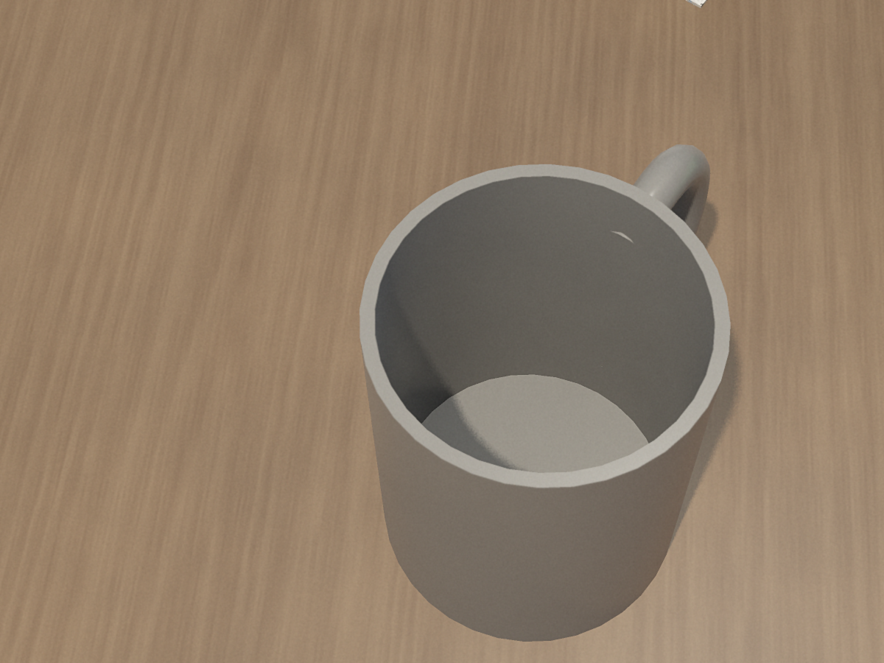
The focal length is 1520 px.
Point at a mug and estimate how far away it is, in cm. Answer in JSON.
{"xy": [543, 379], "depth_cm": 39.4}
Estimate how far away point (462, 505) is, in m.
0.300
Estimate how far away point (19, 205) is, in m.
0.428
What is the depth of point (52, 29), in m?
0.458
